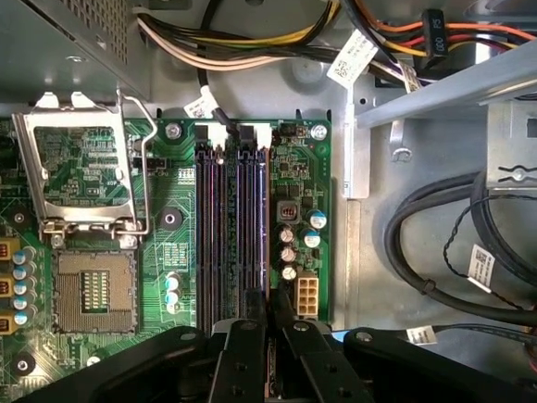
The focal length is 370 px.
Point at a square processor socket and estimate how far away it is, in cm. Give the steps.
Location: (95, 283)
Endpoints: (55, 292), (136, 292)
Apparent span = 136 - 55 = 81 px
Physical span ≈ 4.0 cm
Depth = focal length · physical span / apparent span = 370 · 4.0 / 81 = 18.3 cm
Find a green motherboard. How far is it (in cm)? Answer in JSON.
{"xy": [35, 312], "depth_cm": 18.1}
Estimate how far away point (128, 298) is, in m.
0.182
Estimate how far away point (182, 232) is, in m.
0.182
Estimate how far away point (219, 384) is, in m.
0.079
